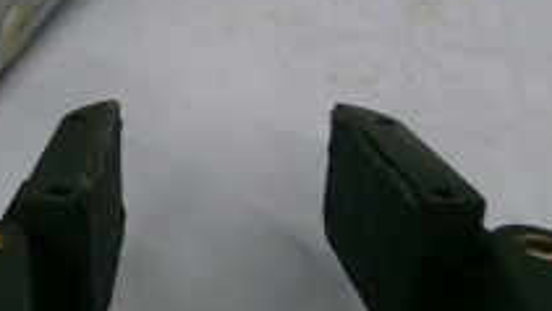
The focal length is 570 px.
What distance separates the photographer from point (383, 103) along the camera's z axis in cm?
14.1

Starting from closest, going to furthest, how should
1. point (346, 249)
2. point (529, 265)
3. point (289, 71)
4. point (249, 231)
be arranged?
point (529, 265)
point (346, 249)
point (249, 231)
point (289, 71)

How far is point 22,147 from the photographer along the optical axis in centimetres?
12.0

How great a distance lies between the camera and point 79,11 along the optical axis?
144 millimetres

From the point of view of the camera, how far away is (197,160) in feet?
0.413

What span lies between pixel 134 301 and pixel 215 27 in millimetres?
74

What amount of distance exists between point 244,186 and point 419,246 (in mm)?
55

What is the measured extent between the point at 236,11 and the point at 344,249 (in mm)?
78

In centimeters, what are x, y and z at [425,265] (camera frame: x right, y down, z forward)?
(1.8, 1.4, 7.6)

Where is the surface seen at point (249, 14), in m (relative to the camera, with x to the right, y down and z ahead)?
(-0.007, -0.038, 0.151)

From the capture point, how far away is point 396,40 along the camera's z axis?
153 millimetres

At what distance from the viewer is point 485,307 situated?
72mm

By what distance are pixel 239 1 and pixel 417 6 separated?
0.048m

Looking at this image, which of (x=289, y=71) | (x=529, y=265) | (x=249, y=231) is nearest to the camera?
(x=529, y=265)

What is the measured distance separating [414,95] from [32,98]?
0.301 feet

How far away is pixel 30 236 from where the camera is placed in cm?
6.3

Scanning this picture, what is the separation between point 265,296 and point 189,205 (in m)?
0.024

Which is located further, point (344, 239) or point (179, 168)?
point (179, 168)

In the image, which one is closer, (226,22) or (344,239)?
(344,239)

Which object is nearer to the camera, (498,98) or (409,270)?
(409,270)

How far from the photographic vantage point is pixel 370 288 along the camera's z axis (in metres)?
0.087

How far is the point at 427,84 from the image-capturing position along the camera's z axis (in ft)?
0.479

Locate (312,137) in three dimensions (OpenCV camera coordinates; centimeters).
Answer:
(0.8, -0.4, 13.3)
